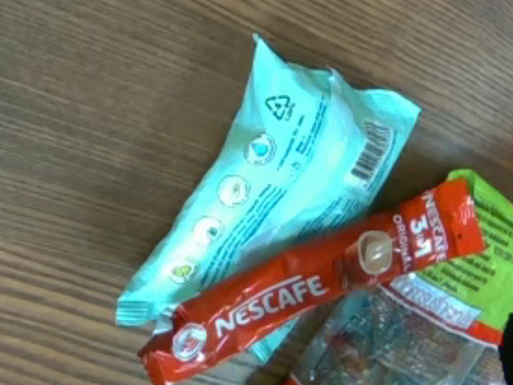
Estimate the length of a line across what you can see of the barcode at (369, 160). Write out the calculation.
True size ≈ 2.4 cm
Edge pixels: (363, 183), (380, 126)
Apparent size = sqrt((380 - 363)^2 + (183 - 126)^2) = 59 px
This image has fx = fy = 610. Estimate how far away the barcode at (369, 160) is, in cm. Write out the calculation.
Depth = focal length * true size / apparent size = 610 * 2.4 / 59 = 24.8 cm
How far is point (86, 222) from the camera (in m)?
0.251
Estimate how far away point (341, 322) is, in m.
0.285
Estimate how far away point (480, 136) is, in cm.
28.5
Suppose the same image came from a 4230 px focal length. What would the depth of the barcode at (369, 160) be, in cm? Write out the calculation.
Depth = focal length * true size / apparent size = 4230 * 2.4 / 59 = 172.1 cm
